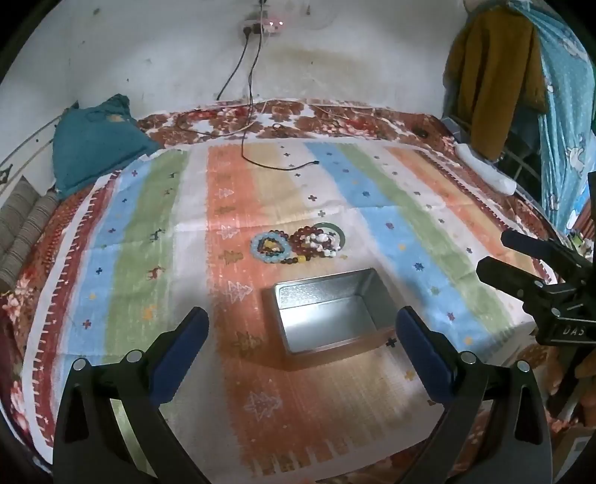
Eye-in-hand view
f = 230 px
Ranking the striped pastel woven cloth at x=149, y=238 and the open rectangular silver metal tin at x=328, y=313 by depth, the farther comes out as the striped pastel woven cloth.
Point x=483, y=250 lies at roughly forty-six centimetres from the camera.
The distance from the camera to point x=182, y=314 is twenty-eight centimetres.
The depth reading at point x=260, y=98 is ninety-one centimetres.
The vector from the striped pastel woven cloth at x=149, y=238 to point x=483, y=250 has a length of seventy-seven centimetres.
